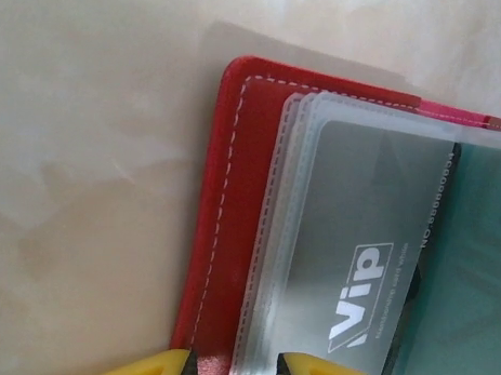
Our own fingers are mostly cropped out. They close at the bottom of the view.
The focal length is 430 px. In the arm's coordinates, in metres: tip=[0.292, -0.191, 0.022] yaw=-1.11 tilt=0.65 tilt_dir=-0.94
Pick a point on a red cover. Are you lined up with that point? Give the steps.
Red cover: at (256, 85)
Going straight down, the gripper lands at: (237, 371)
Offset right in the image ≈ 0.005 m
Offset up in the image ≈ 0.060 m
Image right, in the arm's axes = (cos(yaw), sin(yaw)) = (cos(-1.11), sin(-1.11)) = (0.445, -0.896)
Image up, in the arm's axes = (-sin(yaw), cos(yaw)) = (0.896, 0.445)
Move = offset right × image right + offset up × image up = 0.005 × (0.445, -0.896) + 0.060 × (0.896, 0.445) = (0.056, 0.022) m
Target = tip + move = (0.292, -0.191) + (0.056, 0.022) = (0.348, -0.169) m
Length of the move = √(0.056² + 0.022²) = 0.060 m
Lined up (within 0.02 m)? 0.060 ≥ 0.02, so no
